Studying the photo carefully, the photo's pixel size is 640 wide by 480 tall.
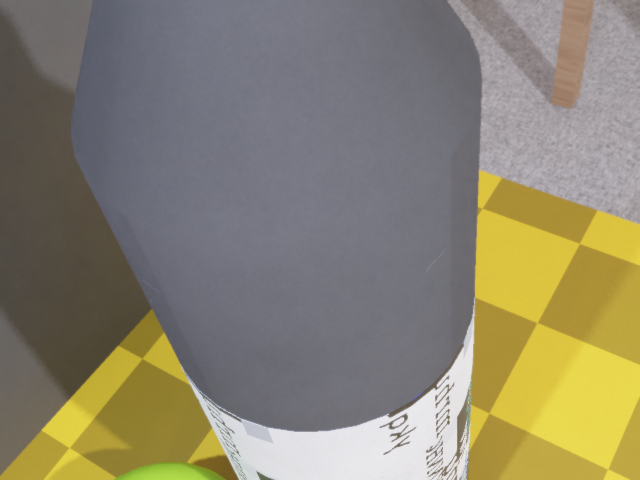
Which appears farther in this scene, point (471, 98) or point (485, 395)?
point (485, 395)

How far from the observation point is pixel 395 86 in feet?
0.475

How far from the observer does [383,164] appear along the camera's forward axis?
147 millimetres

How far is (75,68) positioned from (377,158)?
216 millimetres

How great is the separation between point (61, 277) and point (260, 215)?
9.62 inches

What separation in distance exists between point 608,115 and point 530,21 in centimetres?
33.8

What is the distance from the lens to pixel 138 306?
1.382 ft

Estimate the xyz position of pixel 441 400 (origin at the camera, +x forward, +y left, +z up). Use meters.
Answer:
(0.224, -0.033, -0.044)

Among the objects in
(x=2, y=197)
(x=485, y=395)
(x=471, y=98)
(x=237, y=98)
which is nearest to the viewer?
(x=237, y=98)

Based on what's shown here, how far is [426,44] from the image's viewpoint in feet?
0.492

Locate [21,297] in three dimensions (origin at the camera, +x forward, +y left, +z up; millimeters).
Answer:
(349, 127, -25)

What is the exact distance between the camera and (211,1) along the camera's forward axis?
13.1 cm

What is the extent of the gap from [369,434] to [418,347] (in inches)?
1.32

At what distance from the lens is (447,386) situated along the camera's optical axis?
222mm

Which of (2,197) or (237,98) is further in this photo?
(2,197)

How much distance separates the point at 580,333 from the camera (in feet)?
1.282

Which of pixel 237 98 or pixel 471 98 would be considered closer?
pixel 237 98

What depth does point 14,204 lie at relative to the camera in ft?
1.070

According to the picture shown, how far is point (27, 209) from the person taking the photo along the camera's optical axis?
333mm

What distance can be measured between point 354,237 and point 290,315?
25mm

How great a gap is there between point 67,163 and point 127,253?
180mm

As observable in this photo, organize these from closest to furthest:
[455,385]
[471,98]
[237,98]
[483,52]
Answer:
[237,98]
[471,98]
[455,385]
[483,52]

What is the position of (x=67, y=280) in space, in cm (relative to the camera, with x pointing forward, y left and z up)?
(36.9, 11.4, -1.8)
